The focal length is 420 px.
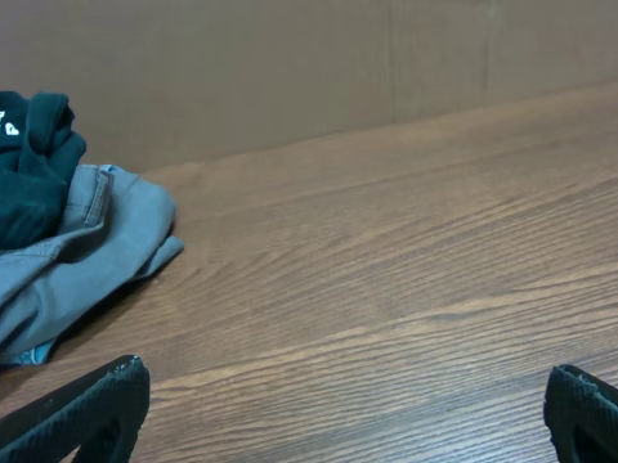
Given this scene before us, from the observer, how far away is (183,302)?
1.212 feet

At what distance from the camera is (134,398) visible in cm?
9.4

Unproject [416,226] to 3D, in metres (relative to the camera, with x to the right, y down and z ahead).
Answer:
(0.106, -0.004, 0.403)

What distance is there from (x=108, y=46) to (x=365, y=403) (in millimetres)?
491

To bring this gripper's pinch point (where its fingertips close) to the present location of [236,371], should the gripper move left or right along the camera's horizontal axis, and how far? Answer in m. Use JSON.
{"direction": "left", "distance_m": 0.059}

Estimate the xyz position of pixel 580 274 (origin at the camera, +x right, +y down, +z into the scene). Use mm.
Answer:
(219, 35, 317)

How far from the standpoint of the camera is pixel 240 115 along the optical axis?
0.58 metres

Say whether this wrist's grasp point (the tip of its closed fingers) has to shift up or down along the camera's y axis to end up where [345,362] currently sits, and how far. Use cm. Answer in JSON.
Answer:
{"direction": "down", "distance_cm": 5.7}

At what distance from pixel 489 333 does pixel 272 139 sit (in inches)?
16.49

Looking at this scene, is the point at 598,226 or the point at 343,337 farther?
the point at 598,226

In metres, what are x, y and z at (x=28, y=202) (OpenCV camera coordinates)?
(-0.201, -0.021, 0.321)

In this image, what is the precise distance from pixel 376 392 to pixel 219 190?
1.106 ft

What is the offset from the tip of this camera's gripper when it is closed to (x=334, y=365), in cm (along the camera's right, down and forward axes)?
(0.9, 5.9, 19.5)

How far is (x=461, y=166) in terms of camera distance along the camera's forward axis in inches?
19.14

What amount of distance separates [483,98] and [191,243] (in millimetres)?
474

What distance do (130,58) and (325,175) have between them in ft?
0.89

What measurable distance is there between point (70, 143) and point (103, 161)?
0.687 ft

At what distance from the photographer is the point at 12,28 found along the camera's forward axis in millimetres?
491

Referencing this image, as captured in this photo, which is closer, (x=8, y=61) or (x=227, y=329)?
(x=227, y=329)

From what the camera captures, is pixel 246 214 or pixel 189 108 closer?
pixel 246 214

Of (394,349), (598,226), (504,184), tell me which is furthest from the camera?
(504,184)

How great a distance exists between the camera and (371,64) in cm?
56.5

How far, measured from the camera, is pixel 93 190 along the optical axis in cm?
36.8

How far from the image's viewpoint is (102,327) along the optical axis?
1.188ft

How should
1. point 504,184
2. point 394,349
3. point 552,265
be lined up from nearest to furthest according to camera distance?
point 394,349
point 552,265
point 504,184

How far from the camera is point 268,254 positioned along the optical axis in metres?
0.41

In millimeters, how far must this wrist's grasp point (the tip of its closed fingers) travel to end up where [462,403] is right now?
192
